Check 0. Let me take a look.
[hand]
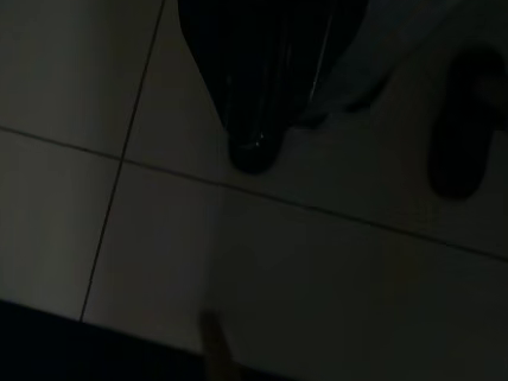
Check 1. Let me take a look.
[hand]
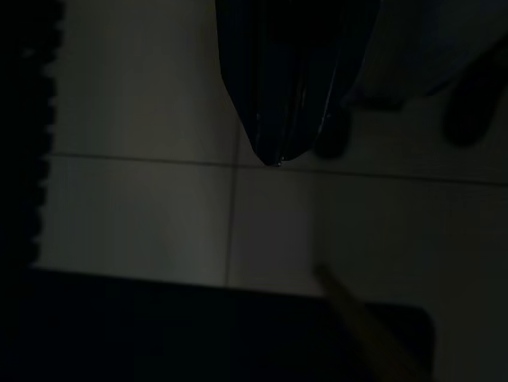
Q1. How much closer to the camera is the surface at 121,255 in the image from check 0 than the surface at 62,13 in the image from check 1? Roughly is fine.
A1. 11 centimetres

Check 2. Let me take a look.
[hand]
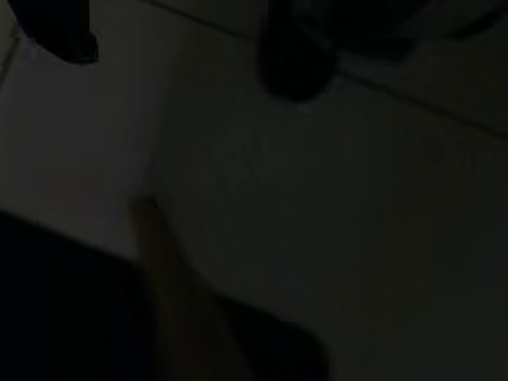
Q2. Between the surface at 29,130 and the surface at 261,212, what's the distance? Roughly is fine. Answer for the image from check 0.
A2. 37 centimetres

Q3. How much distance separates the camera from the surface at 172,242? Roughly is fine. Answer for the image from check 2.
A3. 56 centimetres

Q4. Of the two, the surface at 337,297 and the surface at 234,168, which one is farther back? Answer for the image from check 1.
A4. the surface at 234,168

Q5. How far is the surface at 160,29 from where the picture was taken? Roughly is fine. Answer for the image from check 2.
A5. 67 centimetres

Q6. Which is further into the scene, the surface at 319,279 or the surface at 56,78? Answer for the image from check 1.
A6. the surface at 56,78

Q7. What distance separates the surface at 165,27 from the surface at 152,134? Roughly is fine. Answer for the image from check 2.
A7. 11 centimetres

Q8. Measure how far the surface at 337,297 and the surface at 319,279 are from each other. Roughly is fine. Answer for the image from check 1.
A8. 9 centimetres

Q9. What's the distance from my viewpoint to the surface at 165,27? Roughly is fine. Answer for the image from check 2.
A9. 67 centimetres

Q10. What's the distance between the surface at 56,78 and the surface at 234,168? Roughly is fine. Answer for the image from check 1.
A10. 46 centimetres

